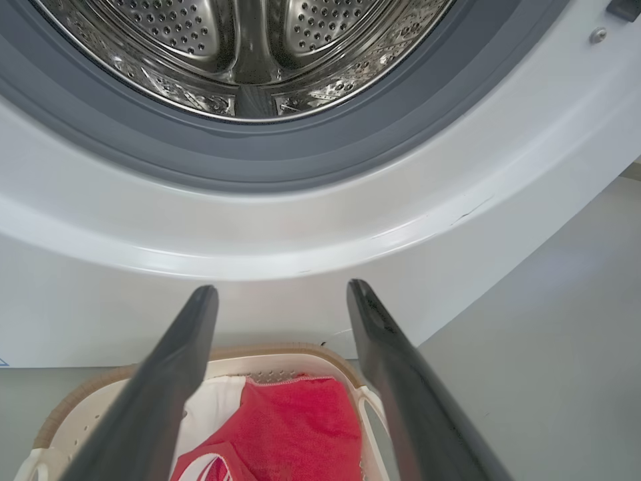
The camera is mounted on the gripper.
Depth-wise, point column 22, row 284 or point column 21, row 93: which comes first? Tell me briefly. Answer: The nearer one is point column 21, row 93.
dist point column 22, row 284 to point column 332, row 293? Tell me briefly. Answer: Close to 250 millimeters.
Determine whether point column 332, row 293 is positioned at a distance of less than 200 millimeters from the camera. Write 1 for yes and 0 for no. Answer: 0
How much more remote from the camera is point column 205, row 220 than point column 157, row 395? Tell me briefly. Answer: Just about 162 millimeters.
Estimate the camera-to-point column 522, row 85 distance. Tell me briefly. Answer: Depth: 199 millimeters.
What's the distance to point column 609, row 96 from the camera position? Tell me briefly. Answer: Roughly 206 millimeters.
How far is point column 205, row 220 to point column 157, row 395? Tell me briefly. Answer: Close to 175 millimeters.
